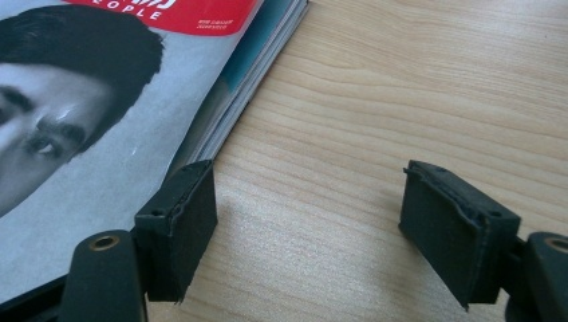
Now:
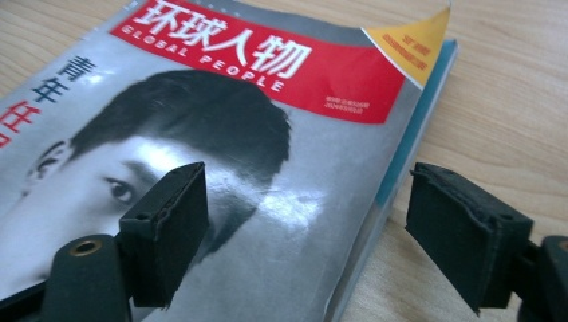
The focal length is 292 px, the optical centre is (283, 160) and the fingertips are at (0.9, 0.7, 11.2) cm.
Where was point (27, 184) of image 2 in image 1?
out of view
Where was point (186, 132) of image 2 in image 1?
[61, 58]
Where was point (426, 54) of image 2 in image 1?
out of view
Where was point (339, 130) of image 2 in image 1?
[206, 44]
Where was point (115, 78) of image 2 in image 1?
out of view
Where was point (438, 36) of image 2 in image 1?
out of view
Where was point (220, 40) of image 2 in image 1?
out of view
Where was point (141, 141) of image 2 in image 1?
[10, 68]
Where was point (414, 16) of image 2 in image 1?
out of view
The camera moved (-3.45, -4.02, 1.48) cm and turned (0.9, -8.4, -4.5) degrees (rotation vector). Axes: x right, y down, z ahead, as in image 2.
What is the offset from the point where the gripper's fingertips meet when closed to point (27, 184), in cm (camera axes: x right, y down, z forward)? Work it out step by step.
Match in image 1: out of view, so can't triangulate
Estimated depth ≈ 13.4 cm
Right of the camera ≈ -11.9 cm
Down from the camera ≈ 1.1 cm
Offset = (right, down, depth) − fingertips = (-11.9, 1.1, 13.4) − (0.9, 0.7, 11.2) = (-12.8, 0.4, 2.2) cm
Between the fingers? no
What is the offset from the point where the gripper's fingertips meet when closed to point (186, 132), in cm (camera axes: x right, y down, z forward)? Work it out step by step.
Match in image 1: (61, 58)
Lens distortion: small
With the camera's turn undone = (61, 58) rotated by (-0.9, 8.4, 4.5) degrees = (130, 58)
Disparity in y = 58 − 132 = -74 px
Pixels from centre = 58 − 160 = -102 px
Depth = (focal length × move down − pixels from centre × move ahead) ÷ disparity = (292 × (-4.02) − (-102) × 1.48) ÷ (-74) = (-1173.84 − (-150.96)) ÷ (-74) = -1022.88 ÷ (-74) = 13.8 cm
Right of the camera = (x − centre x) × depth ÷ focal length = (186 − 283) × 13.8 ÷ 292 = -4.6 cm
Down from the camera = (y − centre y) × depth ÷ focal length = (132 − 160) × 13.8 ÷ 292 = -1.3 cm
Offset = (right, down, depth) − fingertips = (-4.6, -1.3, 13.8) − (0.9, 0.7, 11.2) = (-5.5, -2.0, 2.6) cm
Between the fingers? no
